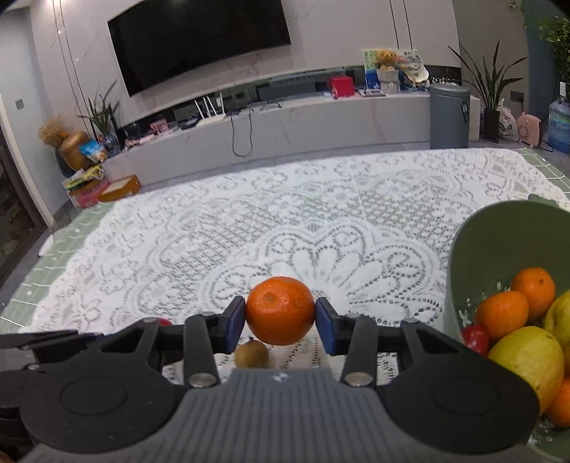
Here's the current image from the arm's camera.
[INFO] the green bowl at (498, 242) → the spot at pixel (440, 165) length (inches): 10.6
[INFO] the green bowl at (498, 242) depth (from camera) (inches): 6.3
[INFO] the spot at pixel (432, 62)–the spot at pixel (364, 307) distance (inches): 77.0
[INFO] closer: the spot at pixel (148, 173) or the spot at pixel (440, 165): spot at pixel (440, 165)
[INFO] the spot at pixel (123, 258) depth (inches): 14.0
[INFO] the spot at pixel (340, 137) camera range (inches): 60.2
